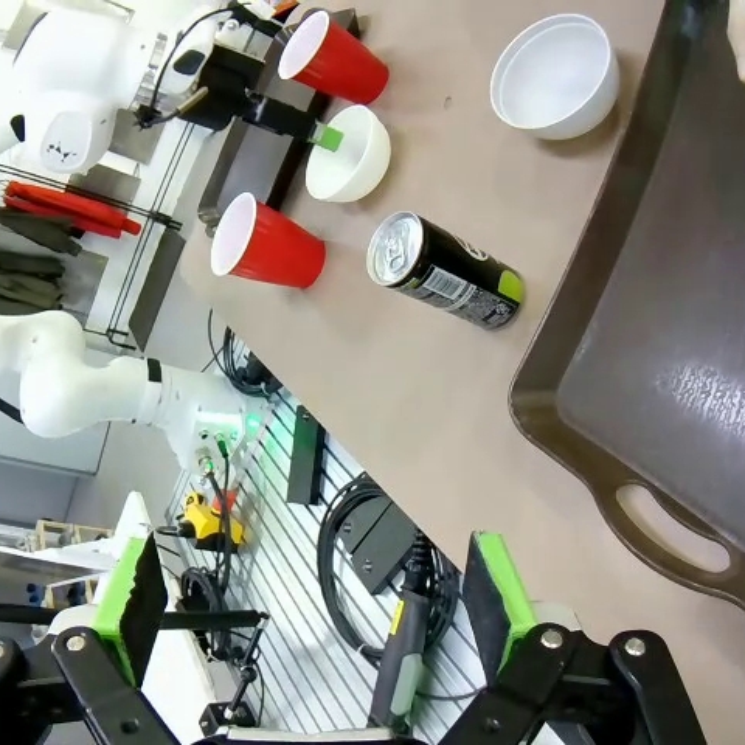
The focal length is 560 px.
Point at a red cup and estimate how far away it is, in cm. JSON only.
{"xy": [259, 244], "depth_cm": 56.6}
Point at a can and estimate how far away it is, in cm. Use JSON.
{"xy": [415, 256], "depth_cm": 33.8}
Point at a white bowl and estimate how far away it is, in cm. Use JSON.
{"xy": [556, 76], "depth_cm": 38.7}
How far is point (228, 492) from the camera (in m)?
0.959
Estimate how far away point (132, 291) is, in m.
3.624
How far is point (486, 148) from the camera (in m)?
0.451
